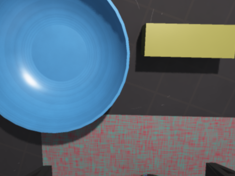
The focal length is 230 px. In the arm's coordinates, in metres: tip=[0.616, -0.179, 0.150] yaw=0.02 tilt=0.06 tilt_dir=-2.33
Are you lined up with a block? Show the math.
Block: pixel (189, 40)
Spot straight below the gripper: (121, 89)
Error right in the picture ≈ 0.080 m
Error up in the picture ≈ 0.069 m
Picture right, in the arm's axes = (cos(yaw), sin(yaw)) = (cos(0.02), sin(0.02)) = (1.000, 0.020)
Picture up, in the arm's axes = (-sin(yaw), cos(yaw)) = (-0.020, 1.000)
Move = error right · picture right + error up · picture up = 0.080 · (1.000, 0.020) + 0.069 · (-0.020, 1.000) = (0.079, 0.071) m
Goal = tip + move = (0.616, -0.179) + (0.079, 0.071) = (0.695, -0.108) m
Length of the move = √(0.079² + 0.071²) = 0.106 m
Lined up (within 0.02 m)? 0.106 ≥ 0.02, so no
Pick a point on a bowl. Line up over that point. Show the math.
Bowl: pixel (54, 61)
Spot straight below the gripper: (121, 89)
Error right in the picture ≈ -0.096 m
Error up in the picture ≈ 0.042 m
Picture right, in the arm's axes = (cos(yaw), sin(yaw)) = (cos(0.02), sin(0.02)) = (1.000, 0.020)
Picture up, in the arm's axes = (-sin(yaw), cos(yaw)) = (-0.020, 1.000)
Move = error right · picture right + error up · picture up = -0.096 · (1.000, 0.020) + 0.042 · (-0.020, 1.000) = (-0.097, 0.040) m
Goal = tip + move = (0.616, -0.179) + (-0.097, 0.040) = (0.519, -0.139) m
Length of the move = √((-0.097)² + 0.040²) = 0.105 m
Lined up before moving (within 0.02 m)? 0.105 ≥ 0.02, so no
